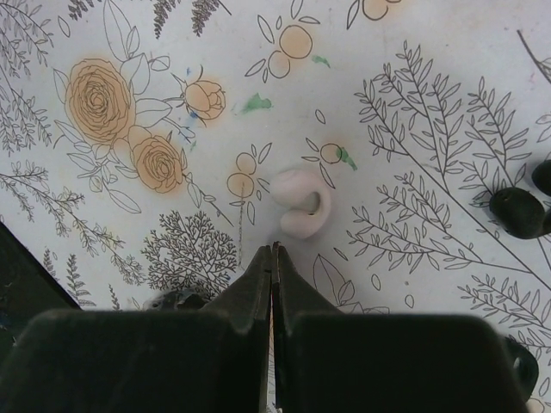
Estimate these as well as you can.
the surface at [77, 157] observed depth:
17.3 cm
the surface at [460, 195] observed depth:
12.2 cm
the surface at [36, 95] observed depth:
17.0 cm
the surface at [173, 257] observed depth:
17.2 cm
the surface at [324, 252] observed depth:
14.6 cm
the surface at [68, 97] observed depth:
16.4 cm
